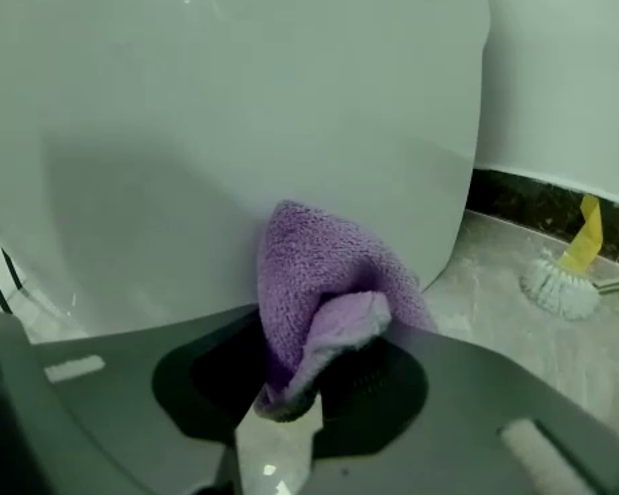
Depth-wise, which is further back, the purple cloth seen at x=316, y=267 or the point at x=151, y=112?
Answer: The purple cloth seen at x=316, y=267.
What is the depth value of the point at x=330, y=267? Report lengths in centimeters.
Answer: 8.6 cm.
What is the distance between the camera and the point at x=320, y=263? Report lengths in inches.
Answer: 3.4 in.
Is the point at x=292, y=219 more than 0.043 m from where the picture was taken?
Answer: Yes.
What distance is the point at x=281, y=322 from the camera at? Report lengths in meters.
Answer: 0.085 m.
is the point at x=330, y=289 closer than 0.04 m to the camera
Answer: No.
